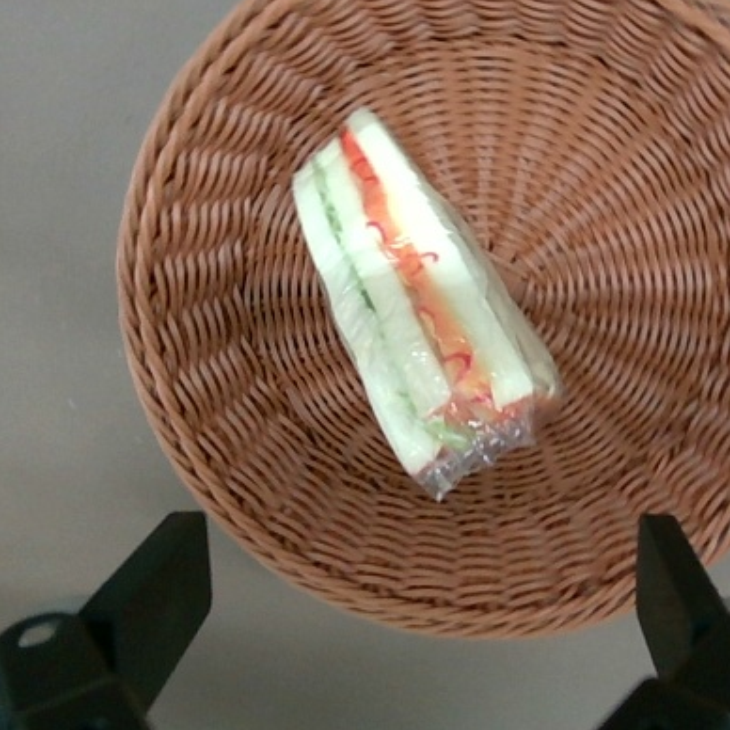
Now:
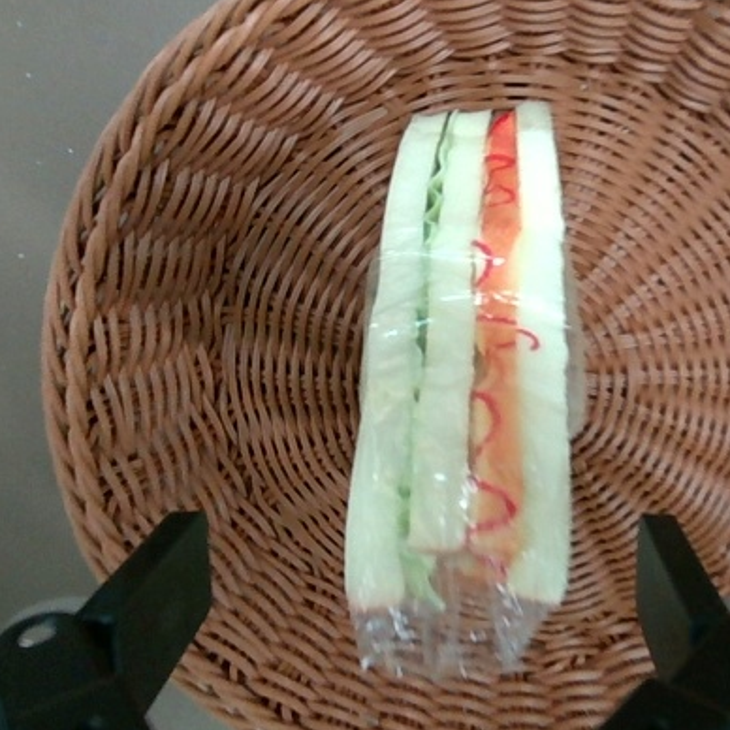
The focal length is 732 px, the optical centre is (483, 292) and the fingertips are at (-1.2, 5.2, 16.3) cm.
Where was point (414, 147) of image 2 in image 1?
[304, 192]
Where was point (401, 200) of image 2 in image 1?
[313, 230]
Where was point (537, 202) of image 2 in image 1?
[390, 172]
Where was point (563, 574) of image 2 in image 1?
[524, 373]
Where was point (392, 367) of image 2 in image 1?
[357, 330]
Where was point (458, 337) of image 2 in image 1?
[389, 286]
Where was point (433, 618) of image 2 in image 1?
[463, 447]
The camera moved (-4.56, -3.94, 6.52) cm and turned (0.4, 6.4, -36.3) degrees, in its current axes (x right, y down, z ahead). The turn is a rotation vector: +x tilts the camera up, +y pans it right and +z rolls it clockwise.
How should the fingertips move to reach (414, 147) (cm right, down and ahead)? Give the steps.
In image 1: (304, 192)
Lens distortion: small
With the camera's turn undone = (304, 192) rotated by (-0.4, -6.4, 36.3) degrees = (317, 80)
Disparity in x = 317 - 414 = -97 px
Pixels from centre = 317 - 483 = -166 px
Depth = (focal length · move right - pixels from centre · move ahead) / disparity = (732 · (-4.56) - (-166) · 6.52) / (-97) = (-3337.92 - (-1082.32)) / (-97) = -2255.6 / (-97) = 23.3 cm
Right of the camera = (x - centre x) · depth / focal length = (414 - 483) · 23.3 / 732 = -2.2 cm
Down from the camera = (y - centre y) · depth / focal length = (147 - 292) · 23.3 / 732 = -4.6 cm
From the fingertips = (right, down, depth) - fingertips = (-2.2, -4.6, 23.3) - (-1.2, 5.2, 16.3) = (-1.0, -9.8, 7.0) cm
Is that point where the fingertips would close? no
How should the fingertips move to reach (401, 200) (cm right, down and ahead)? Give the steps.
In image 1: (313, 230)
Lens distortion: small
With the camera's turn undone = (313, 230) rotated by (-0.4, -6.4, 36.3) degrees = (301, 117)
Disparity in x = 301 - 401 = -100 px
Pixels from centre = 301 - 483 = -182 px
Depth = (focal length · move right - pixels from centre · move ahead) / disparity = (732 · (-4.56) - (-182) · 6.52) / (-100) = (-3337.92 - (-1186.64)) / (-100) = -2151.28 / (-100) = 21.5 cm
Right of the camera = (x - centre x) · depth / focal length = (401 - 483) · 21.5 / 732 = -2.4 cm
Down from the camera = (y - centre y) · depth / focal length = (200 - 292) · 21.5 / 732 = -2.7 cm
From the fingertips = (right, down, depth) - fingertips = (-2.4, -2.7, 21.5) - (-1.2, 5.2, 16.3) = (-1.2, -7.9, 5.2) cm
Is that point where the fingertips would close? no
